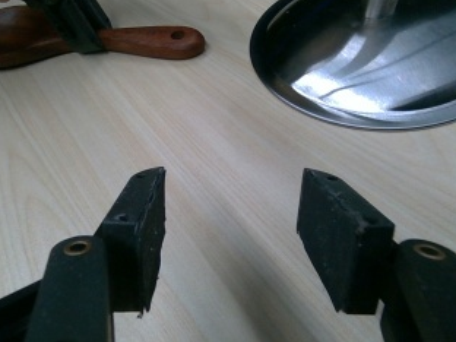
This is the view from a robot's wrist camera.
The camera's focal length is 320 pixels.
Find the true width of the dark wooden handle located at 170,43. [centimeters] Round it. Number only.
2

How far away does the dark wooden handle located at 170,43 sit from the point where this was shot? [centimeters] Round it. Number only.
21

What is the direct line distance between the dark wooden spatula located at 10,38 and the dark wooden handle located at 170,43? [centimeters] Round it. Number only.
13

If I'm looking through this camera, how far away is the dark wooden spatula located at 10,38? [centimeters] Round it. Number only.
24

